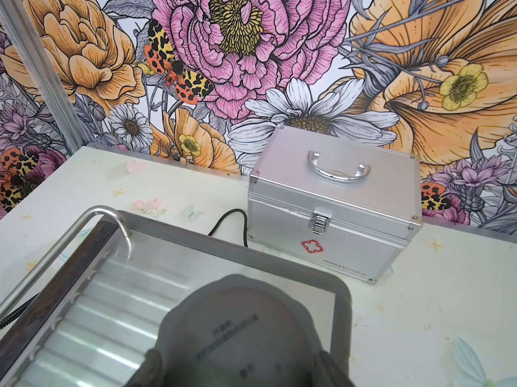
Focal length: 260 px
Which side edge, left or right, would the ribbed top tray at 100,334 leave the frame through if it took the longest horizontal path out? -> right
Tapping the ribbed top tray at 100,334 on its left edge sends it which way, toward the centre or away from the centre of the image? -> toward the centre
